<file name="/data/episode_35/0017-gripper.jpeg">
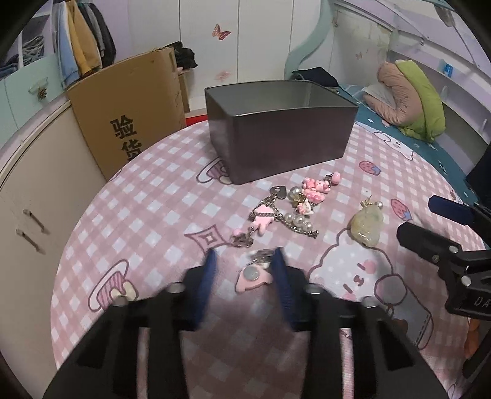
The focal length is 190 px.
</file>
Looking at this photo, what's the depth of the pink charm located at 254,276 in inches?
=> It's roughly 4.8 in from the lens.
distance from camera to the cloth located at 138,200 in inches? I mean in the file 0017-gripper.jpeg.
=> Estimated at 6.5 in.
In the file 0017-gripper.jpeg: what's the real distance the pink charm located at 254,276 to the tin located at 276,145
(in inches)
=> It's about 4.2 in.
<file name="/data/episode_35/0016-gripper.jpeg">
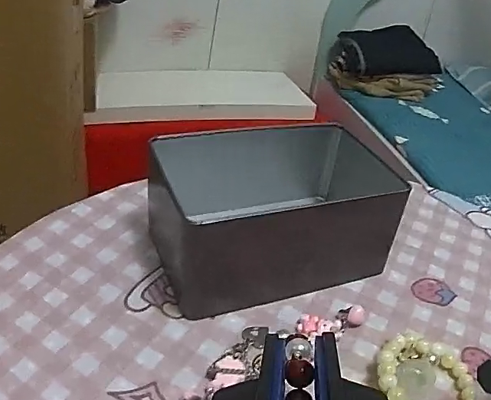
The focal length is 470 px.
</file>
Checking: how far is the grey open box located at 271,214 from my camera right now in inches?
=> 9.5 in or so.
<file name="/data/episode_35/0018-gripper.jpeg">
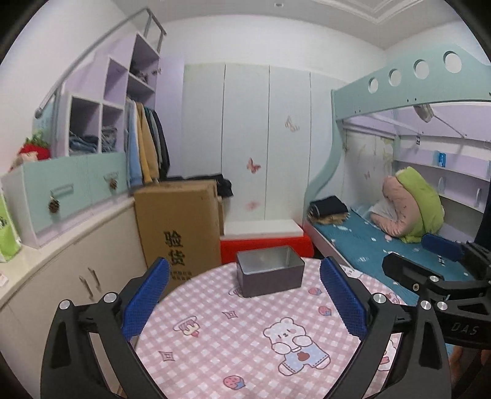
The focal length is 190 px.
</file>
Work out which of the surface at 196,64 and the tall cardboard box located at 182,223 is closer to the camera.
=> The tall cardboard box located at 182,223 is closer to the camera.
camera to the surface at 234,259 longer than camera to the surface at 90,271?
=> yes
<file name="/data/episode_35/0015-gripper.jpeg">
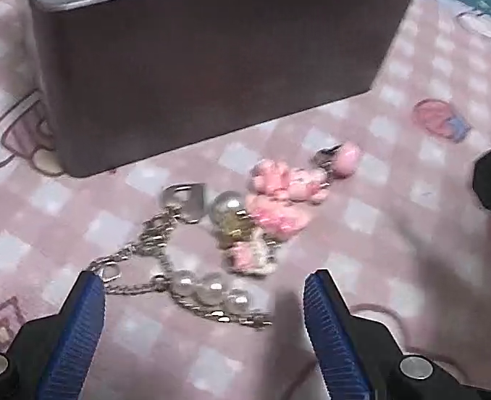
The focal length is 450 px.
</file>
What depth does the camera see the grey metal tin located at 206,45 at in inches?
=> Looks like 4.9 in.
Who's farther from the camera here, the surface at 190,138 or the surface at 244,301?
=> The surface at 190,138 is the more distant one.
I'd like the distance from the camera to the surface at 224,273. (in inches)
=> Estimated at 5.4 in.
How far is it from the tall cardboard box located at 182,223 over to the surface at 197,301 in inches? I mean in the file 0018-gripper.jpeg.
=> My estimate is 26.0 in.
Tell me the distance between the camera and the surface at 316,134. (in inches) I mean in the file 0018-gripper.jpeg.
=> The camera is 63.2 in from the surface at 316,134.
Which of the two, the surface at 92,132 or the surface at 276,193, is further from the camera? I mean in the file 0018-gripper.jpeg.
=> Looks like the surface at 276,193.
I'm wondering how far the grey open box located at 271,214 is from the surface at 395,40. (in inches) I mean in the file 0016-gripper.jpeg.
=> Close to 55.2 in.
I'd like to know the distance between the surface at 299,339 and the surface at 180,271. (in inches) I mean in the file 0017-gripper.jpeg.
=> Looks like 3.6 in.
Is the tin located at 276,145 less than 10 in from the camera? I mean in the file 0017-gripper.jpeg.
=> yes
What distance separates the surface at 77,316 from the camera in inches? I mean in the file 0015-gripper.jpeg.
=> It's about 3.7 in away.
